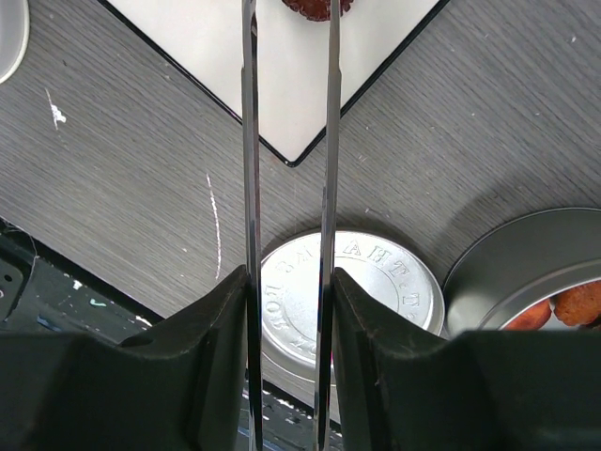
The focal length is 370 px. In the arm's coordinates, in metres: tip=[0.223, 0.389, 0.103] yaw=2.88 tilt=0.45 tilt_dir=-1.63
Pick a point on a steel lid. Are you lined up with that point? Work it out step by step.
Steel lid: pixel (395, 277)
Going straight down, the gripper lands at: (306, 197)
Error right in the picture ≈ 0.060 m
Error up in the picture ≈ -0.055 m
Picture right, in the arm's axes = (cos(yaw), sin(yaw)) = (cos(2.88), sin(2.88)) = (-0.966, 0.259)
Picture up, in the arm's axes = (-sin(yaw), cos(yaw)) = (-0.259, -0.966)
Move = error right × picture right + error up × picture up = 0.060 × (-0.966, 0.259) + (-0.055) × (-0.259, -0.966) = (-0.044, 0.069) m
Goal = tip + move = (0.223, 0.389) + (-0.044, 0.069) = (0.179, 0.458) m
Distance to move = √((-0.044)² + 0.069²) = 0.082 m
Lined up (within 0.02 m)? 0.082 ≥ 0.02, so no
